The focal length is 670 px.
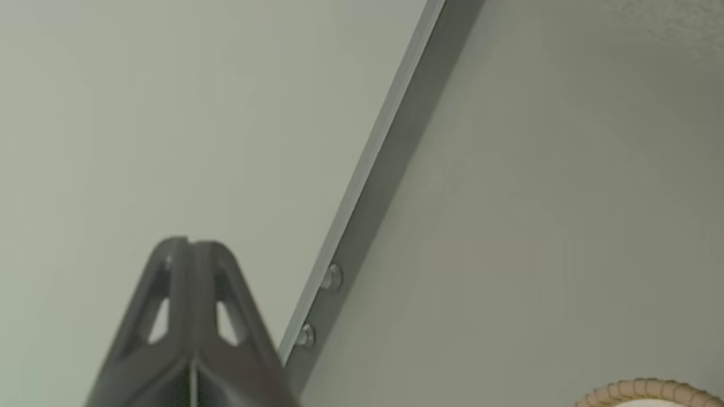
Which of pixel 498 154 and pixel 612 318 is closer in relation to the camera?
pixel 612 318

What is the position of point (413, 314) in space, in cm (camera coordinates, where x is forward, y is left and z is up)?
(83.2, -5.9, -13.4)

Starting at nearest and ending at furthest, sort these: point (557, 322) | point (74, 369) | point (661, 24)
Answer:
point (661, 24) → point (557, 322) → point (74, 369)

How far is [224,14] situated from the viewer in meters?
0.660

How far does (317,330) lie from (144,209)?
0.356m

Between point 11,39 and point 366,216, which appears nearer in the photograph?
point 11,39

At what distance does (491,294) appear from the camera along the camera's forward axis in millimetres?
737

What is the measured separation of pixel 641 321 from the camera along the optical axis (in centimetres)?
59.6

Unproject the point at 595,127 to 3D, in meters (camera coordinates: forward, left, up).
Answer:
(0.681, -0.203, 0.067)

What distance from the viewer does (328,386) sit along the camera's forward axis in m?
0.953

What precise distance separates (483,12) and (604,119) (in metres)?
0.234

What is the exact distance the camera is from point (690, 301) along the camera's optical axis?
56.8 centimetres

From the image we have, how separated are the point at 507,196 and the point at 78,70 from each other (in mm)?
459

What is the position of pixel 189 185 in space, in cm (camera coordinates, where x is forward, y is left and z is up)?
(72.7, 19.0, 2.3)

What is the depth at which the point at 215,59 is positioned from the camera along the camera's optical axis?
677 mm

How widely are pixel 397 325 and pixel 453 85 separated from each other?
0.979 feet

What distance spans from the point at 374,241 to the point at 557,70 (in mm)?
317

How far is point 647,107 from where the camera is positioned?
640mm

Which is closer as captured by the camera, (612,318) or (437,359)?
(612,318)

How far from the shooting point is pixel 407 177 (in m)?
0.897

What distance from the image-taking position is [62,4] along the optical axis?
1.942 ft

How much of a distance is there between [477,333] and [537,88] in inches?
10.16

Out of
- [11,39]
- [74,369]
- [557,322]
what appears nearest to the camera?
[11,39]
